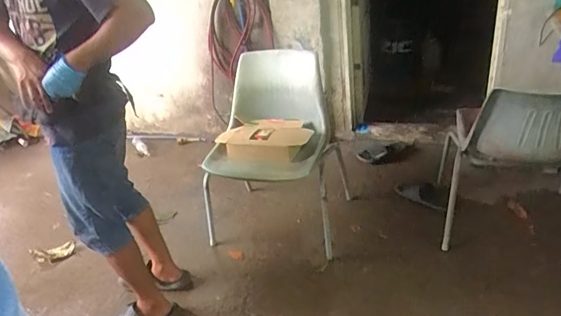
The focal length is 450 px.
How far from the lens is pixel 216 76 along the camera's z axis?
8.401 feet

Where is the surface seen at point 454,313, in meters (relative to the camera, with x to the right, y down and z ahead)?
(0.614, 0.551, 1.601)

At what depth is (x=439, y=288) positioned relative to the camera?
5.561 ft

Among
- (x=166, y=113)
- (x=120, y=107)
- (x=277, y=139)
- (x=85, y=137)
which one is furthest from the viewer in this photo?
(x=166, y=113)

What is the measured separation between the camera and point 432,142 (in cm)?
222.7

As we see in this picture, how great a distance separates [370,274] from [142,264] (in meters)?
0.851

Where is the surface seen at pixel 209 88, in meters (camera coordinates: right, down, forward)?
(-0.408, -0.400, 2.612)

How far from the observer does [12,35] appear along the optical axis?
1.247 metres

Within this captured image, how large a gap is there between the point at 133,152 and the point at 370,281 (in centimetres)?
164.3

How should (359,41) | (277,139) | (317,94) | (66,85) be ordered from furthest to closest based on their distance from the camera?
(359,41)
(317,94)
(277,139)
(66,85)

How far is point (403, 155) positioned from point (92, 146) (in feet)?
5.049

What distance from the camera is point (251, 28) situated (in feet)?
7.665

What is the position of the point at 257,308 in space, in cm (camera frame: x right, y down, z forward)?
(-8.5, 56.7, 170.8)

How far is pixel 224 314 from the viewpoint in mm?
1659

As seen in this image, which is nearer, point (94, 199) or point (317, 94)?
point (94, 199)

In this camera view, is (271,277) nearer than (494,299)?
No

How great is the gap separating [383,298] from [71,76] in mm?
1249

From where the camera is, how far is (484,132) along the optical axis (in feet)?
4.978

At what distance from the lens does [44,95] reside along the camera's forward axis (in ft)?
3.973

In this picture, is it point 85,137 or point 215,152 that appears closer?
point 85,137

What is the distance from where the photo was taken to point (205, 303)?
171.5 centimetres

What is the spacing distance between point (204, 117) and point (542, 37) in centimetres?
177.7

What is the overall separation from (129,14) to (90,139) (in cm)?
39.5
